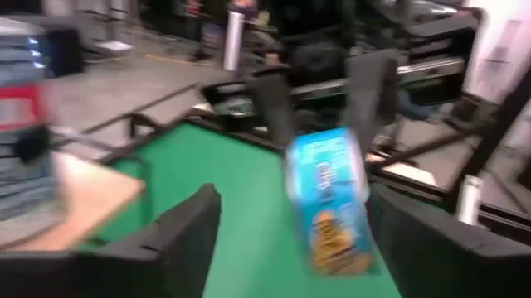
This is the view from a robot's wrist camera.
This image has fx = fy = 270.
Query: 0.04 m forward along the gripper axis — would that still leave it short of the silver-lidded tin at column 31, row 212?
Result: yes
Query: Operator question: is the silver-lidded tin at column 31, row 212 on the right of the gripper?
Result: no
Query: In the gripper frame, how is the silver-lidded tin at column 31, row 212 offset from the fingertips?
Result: left by 0.196 m / down by 0.061 m / forward by 0.083 m
